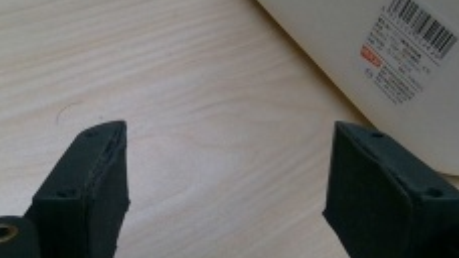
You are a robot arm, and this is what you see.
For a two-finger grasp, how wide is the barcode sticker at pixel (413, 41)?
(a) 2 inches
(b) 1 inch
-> b
